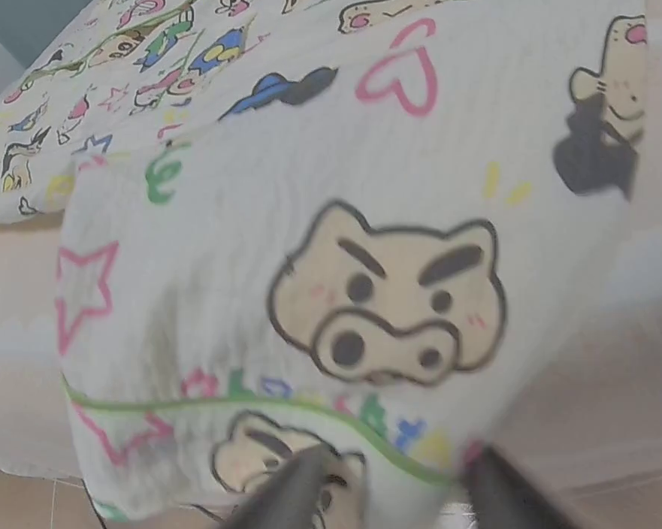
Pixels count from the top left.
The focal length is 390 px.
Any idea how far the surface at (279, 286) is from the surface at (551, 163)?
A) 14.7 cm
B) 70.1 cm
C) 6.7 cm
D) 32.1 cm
C
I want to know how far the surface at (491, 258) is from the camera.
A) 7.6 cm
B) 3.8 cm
A
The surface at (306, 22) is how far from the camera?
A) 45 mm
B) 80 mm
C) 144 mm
C
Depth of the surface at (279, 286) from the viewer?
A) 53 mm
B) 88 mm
B
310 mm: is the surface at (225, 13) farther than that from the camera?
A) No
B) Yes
A
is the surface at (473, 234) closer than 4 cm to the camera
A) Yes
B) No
B
